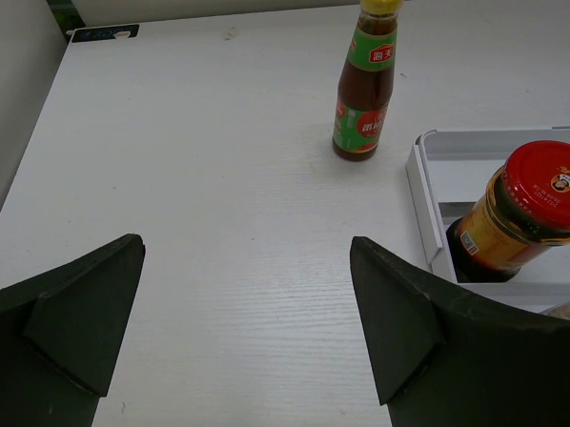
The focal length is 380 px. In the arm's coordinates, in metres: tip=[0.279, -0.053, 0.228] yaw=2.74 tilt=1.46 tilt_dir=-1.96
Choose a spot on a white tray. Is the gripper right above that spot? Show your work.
White tray: pixel (452, 165)
Where the gripper would land: (266, 354)
Error right in the image: about 0.206 m
Error up in the image: about 0.191 m
Image right, in the arm's axes = (cos(yaw), sin(yaw)) = (cos(2.74), sin(2.74)) = (-0.920, 0.391)
Image up, in the arm's axes = (-sin(yaw), cos(yaw)) = (-0.391, -0.920)
Move = error right * image right + error up * image up = 0.206 * (-0.920, 0.391) + 0.191 * (-0.391, -0.920) = (-0.264, -0.095) m
Goal = tip + move = (0.279, -0.053) + (-0.264, -0.095) = (0.015, -0.148) m
Distance to move = sqrt((-0.264)^2 + (-0.095)^2) = 0.281 m
Lined up (within 0.02 m)? 0.281 >= 0.02, so no
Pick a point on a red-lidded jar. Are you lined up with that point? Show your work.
Red-lidded jar: pixel (519, 219)
Where the gripper would land: (266, 354)
Error right in the image: about 0.172 m
Error up in the image: about 0.057 m
Image right, in the arm's axes = (cos(yaw), sin(yaw)) = (cos(2.74), sin(2.74)) = (-0.920, 0.391)
Image up, in the arm's axes = (-sin(yaw), cos(yaw)) = (-0.391, -0.920)
Move = error right * image right + error up * image up = 0.172 * (-0.920, 0.391) + 0.057 * (-0.391, -0.920) = (-0.181, 0.015) m
Goal = tip + move = (0.279, -0.053) + (-0.181, 0.015) = (0.098, -0.038) m
Distance to move = sqrt((-0.181)^2 + 0.015^2) = 0.182 m
Lined up (within 0.02 m)? 0.182 >= 0.02, so no
